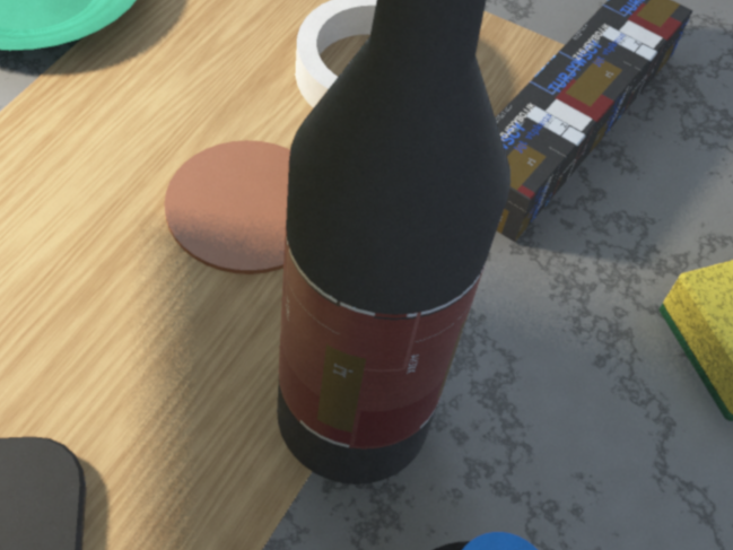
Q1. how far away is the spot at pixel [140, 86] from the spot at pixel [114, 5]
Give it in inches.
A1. 2.4 in

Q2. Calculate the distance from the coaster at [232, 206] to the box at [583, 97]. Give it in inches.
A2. 8.4 in

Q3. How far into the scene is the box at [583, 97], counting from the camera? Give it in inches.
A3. 22.6 in

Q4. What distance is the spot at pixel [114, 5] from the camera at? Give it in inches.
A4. 24.3 in

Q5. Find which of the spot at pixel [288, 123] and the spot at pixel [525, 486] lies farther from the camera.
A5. the spot at pixel [288, 123]

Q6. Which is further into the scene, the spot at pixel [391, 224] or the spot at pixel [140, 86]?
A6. the spot at pixel [140, 86]

